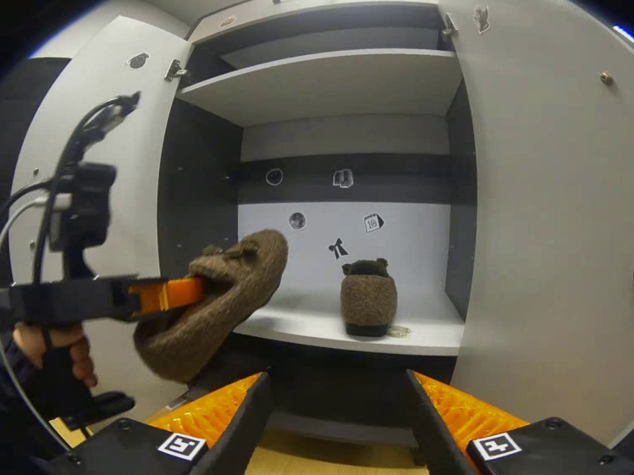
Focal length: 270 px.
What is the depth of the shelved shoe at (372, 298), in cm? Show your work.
Actual size ~ 7.2 cm
Edges: (340, 298), (397, 298)
Size in pixels = 397 - 340 = 57 px
Distance from the camera = focal length * actual size / size in pixels = 270 * 7.2 / 57 = 34.1 cm
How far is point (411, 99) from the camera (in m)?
0.420
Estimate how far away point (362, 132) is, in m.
0.527
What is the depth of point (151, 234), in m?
0.358
